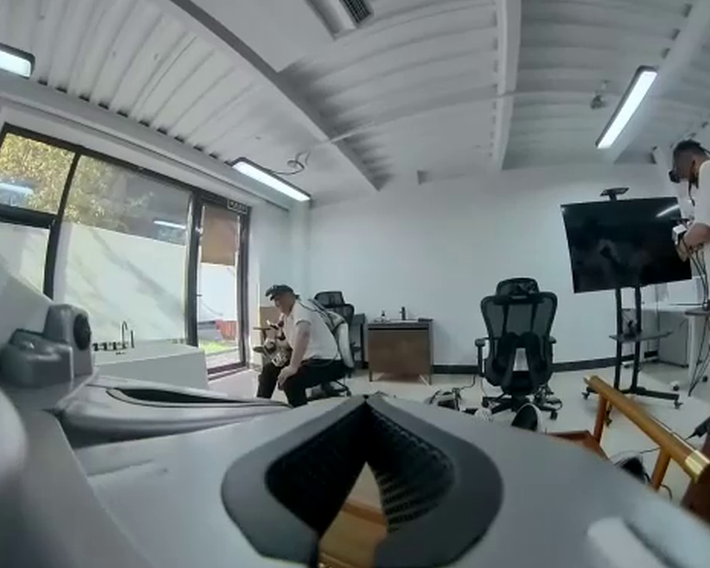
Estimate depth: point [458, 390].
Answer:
2.08 m
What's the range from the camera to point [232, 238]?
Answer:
3.47 m
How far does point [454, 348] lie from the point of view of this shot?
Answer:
2.76 m
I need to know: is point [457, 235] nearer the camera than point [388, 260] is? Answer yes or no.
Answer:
yes
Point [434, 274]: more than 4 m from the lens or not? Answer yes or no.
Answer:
no
